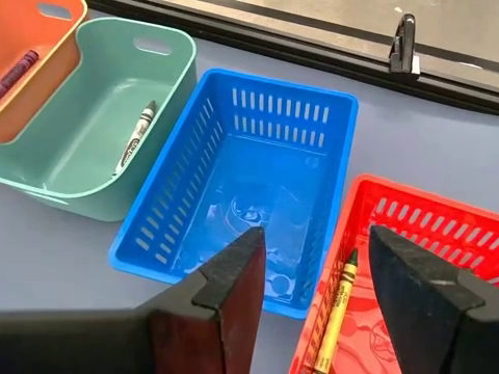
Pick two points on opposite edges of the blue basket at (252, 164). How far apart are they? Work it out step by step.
Real span ≈ 11.2 cm
Edges: (156, 160), (337, 211)
Span in pixels = √((337 − 156)² + (211 − 160)²) = 188 px
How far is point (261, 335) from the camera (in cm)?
20.9
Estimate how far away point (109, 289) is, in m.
0.222
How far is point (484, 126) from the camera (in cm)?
29.5
